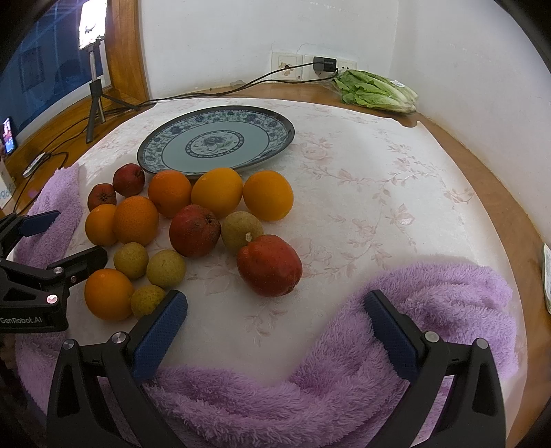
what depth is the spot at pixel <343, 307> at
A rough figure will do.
111 millimeters.
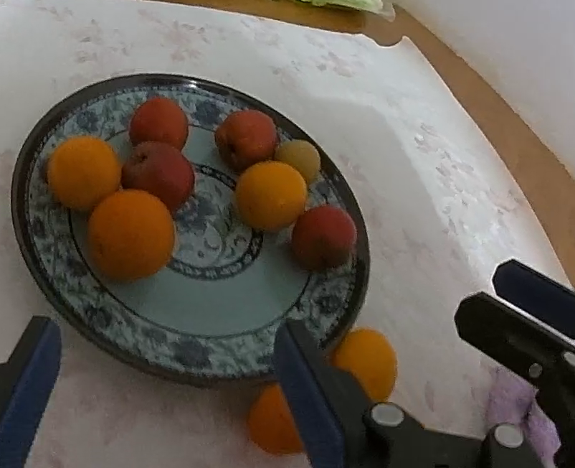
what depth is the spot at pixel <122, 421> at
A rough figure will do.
145 millimeters.
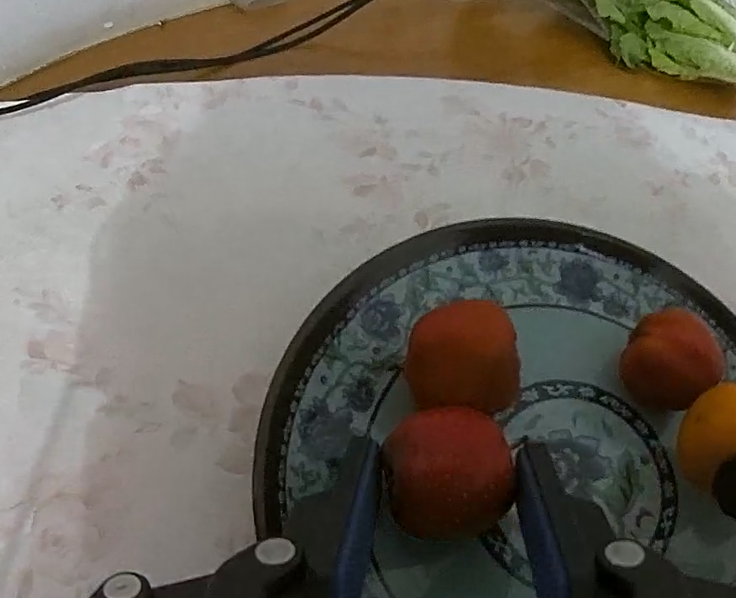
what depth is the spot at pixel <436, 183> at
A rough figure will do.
210 millimeters.
